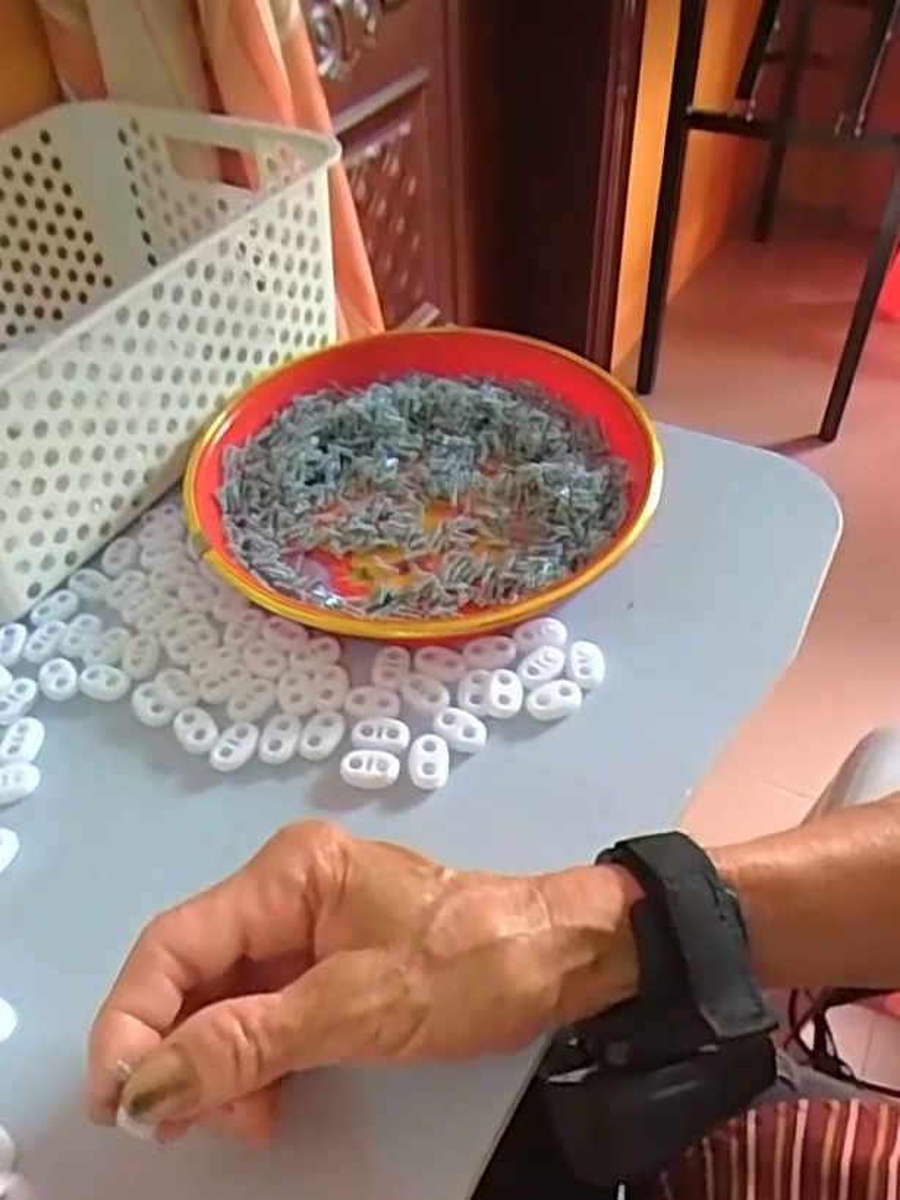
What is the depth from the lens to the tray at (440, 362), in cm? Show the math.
Edges: (183, 486), (661, 486)
Actual size across the view: about 22.8 cm
Apparent size = 661 - 183 = 478 px
Focal length: about 910 px
Distance = focal length * actual size / apparent size = 910 * 22.8 / 478 = 43.4 cm
